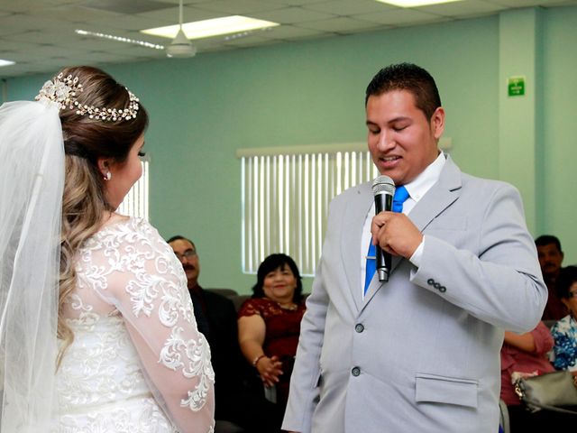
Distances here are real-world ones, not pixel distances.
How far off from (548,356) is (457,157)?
406cm

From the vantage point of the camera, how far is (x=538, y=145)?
351 inches

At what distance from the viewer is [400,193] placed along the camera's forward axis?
267 cm

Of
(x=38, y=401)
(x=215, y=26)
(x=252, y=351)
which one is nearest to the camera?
(x=38, y=401)

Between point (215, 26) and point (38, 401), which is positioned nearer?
point (38, 401)

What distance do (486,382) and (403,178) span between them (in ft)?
1.91

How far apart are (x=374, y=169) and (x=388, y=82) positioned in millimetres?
7427

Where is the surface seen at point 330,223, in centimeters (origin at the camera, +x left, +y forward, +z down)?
(-12, 286, 2)

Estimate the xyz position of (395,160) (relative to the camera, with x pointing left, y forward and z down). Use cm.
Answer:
(-29, 261, -15)

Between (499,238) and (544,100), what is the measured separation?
6805 millimetres

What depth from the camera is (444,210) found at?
8.48 feet

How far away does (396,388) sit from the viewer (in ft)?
8.22

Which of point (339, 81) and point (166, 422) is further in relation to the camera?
point (339, 81)

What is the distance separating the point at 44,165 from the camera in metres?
2.05

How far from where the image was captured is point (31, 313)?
6.70 ft

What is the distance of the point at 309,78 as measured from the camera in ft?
34.8

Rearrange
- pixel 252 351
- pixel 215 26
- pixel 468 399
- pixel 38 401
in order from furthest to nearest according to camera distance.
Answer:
pixel 215 26, pixel 252 351, pixel 468 399, pixel 38 401

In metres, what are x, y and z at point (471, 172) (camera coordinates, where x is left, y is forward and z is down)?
(-1.76, 9.38, -0.42)

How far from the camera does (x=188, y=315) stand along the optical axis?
2.10 meters

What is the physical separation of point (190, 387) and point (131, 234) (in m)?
0.35

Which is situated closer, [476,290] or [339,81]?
[476,290]

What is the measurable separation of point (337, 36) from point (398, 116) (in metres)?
7.87

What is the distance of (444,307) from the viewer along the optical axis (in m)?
2.52
